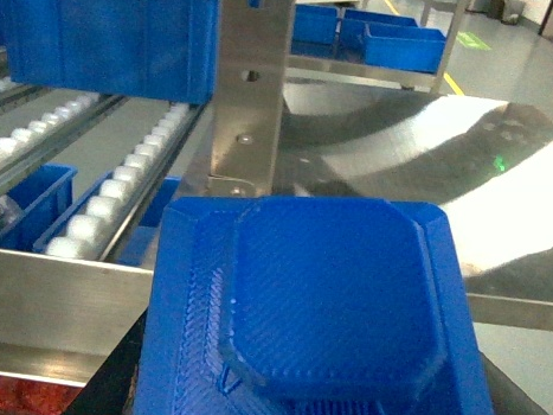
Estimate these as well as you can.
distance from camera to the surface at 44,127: 56.5 cm
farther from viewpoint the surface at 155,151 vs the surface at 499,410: the surface at 155,151
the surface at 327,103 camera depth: 90.4 cm
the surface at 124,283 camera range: 27.8 cm
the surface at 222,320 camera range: 6.2 cm
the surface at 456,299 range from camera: 6.8 cm
